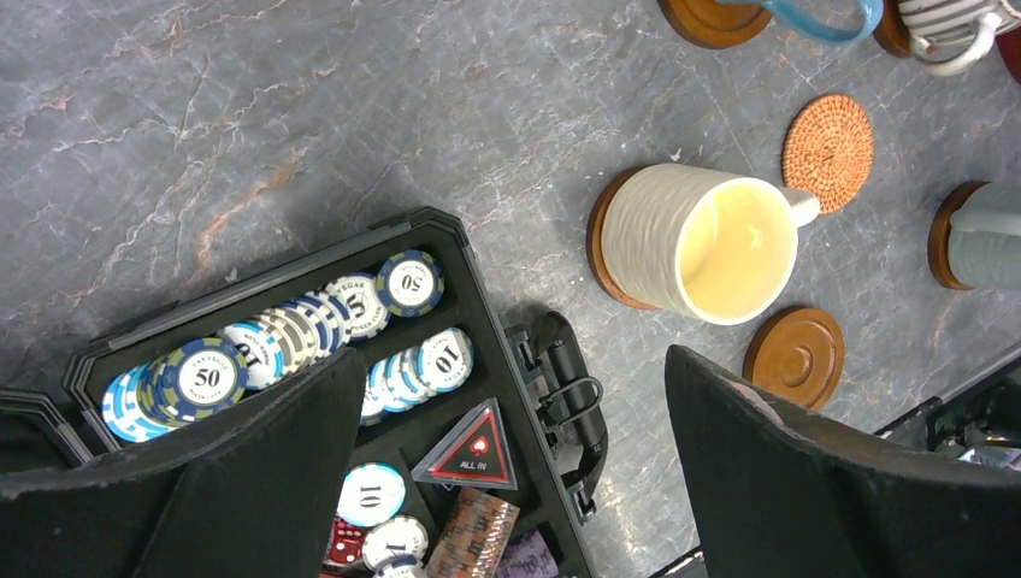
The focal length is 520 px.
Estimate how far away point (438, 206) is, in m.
0.34
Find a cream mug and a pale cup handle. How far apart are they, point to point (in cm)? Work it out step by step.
Cream mug: at (725, 277), depth ≈ 36.0 cm
Pale cup handle: at (802, 201), depth ≈ 33.5 cm
Gap across the image ≈ 6.3 cm
Depth gap = 36.0 − 33.5 = 2.5 cm
Distance = √(gap across the image² + depth gap²) = √(6.3² + 2.5²) = 6.8 cm
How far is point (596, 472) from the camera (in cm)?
38.6
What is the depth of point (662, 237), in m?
0.31
